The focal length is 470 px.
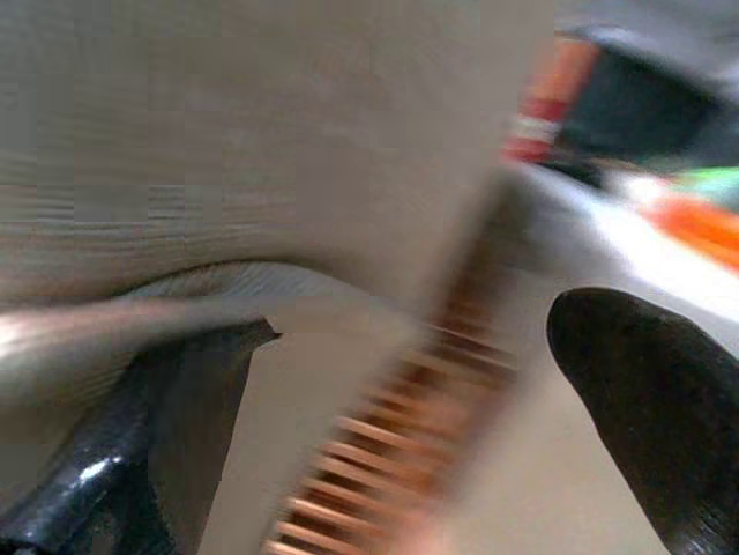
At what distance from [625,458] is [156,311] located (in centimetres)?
8.1

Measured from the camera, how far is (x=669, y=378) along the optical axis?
68 millimetres

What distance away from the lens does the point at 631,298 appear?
8.4cm

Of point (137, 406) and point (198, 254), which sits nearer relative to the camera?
point (137, 406)

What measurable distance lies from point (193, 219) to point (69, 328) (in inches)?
0.98

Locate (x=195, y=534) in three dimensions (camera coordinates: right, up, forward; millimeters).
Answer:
(-27, -41, 73)

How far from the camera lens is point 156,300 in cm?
7.5

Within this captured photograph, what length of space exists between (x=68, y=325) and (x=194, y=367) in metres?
0.02

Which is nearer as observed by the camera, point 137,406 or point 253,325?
point 137,406

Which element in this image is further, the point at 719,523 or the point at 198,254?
the point at 198,254

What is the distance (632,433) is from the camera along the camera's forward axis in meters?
0.08

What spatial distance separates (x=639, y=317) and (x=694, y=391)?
0.02 meters

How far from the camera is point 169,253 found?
7.9 cm

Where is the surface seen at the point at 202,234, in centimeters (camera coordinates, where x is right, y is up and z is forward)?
(-2.9, 0.7, 8.2)

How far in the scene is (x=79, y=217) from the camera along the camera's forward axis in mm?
66

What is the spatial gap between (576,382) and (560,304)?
1.7 cm

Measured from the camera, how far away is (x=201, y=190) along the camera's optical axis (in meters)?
0.08

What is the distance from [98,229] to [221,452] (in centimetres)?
4.2

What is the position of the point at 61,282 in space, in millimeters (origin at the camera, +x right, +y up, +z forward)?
(-46, -2, 69)

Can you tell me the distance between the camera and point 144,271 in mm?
77

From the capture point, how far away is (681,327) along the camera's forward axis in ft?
0.24
